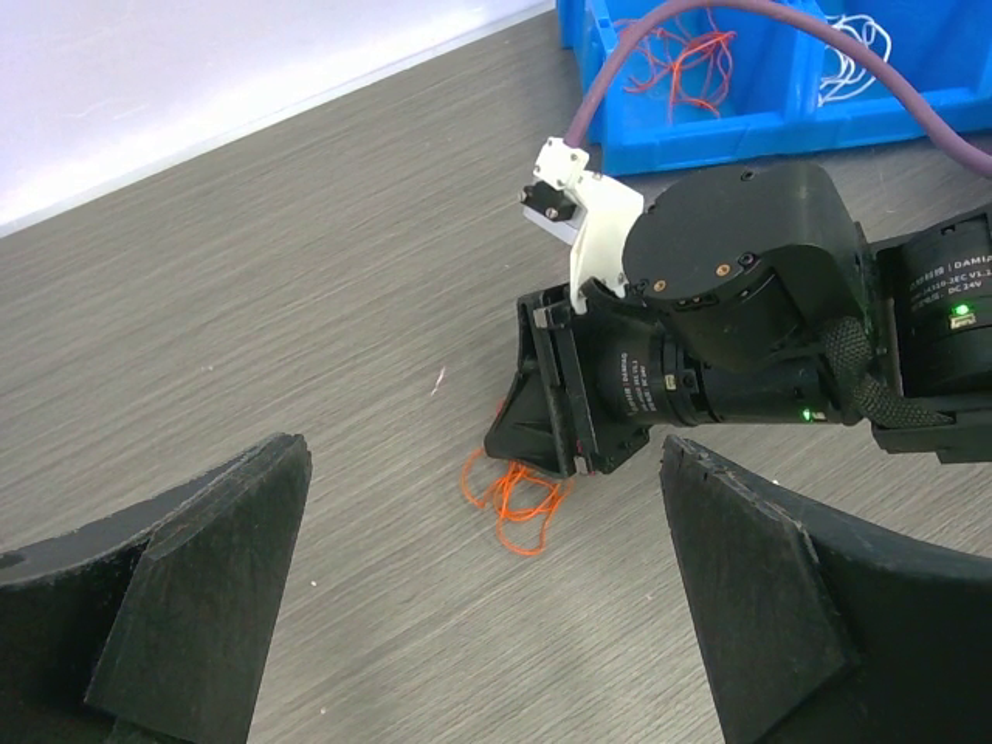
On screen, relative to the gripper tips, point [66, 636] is lower.
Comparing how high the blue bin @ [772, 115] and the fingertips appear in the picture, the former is higher.
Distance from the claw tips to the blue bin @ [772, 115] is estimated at 44.7 cm.
